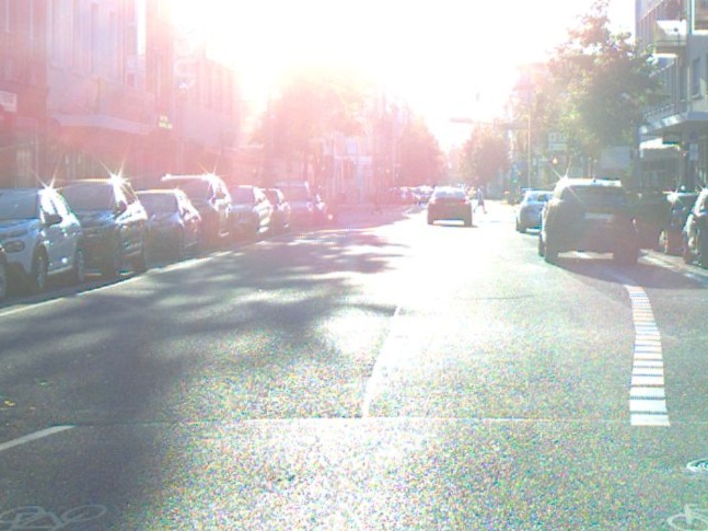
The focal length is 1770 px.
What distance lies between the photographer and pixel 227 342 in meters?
17.1

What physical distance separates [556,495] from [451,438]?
1.80m

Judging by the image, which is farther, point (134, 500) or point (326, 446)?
point (326, 446)

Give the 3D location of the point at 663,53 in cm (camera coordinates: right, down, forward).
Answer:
(1296, -849, 7309)

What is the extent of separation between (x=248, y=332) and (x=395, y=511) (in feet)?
33.5

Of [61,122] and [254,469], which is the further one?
[61,122]

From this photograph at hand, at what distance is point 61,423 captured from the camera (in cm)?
1177

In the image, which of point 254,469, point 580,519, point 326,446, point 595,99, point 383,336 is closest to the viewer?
point 580,519

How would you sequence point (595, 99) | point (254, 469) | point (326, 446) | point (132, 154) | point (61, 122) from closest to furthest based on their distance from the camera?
point (254, 469) → point (326, 446) → point (61, 122) → point (132, 154) → point (595, 99)

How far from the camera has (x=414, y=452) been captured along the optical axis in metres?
10.2

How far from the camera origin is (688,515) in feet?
27.0

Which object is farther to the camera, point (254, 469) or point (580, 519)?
point (254, 469)

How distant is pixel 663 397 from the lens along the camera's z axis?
41.1 ft

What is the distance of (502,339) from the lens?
55.9ft

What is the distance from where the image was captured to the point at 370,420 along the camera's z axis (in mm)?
11466

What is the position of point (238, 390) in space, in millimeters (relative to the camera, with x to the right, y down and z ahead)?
(-822, 855, 13044)

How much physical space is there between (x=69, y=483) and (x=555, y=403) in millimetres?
4063

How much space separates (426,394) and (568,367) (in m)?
2.35

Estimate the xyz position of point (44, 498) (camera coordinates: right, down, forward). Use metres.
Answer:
(-1.51, 1.09, 9.02)

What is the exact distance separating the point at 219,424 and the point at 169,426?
324mm

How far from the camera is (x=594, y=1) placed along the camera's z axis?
6256cm

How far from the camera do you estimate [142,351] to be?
53.3ft

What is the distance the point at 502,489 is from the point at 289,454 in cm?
168
